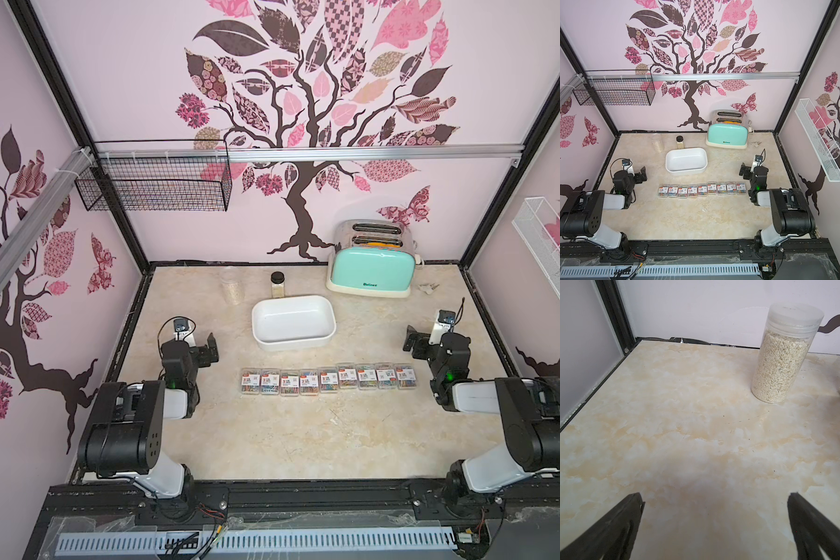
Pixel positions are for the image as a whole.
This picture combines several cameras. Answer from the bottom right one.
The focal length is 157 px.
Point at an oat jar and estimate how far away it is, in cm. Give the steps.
Location: (781, 360)
Edges: (761, 341), (803, 360)
Span in the image = √((803 − 761)² + (360 − 341)²) = 46 px
Actual span ≈ 6.1 cm
Distance from the camera = focal length × actual span / span in the image = 157 × 6.1 / 46 = 20.8 cm
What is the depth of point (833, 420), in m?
0.24
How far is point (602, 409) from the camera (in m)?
0.24
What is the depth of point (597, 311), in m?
0.35
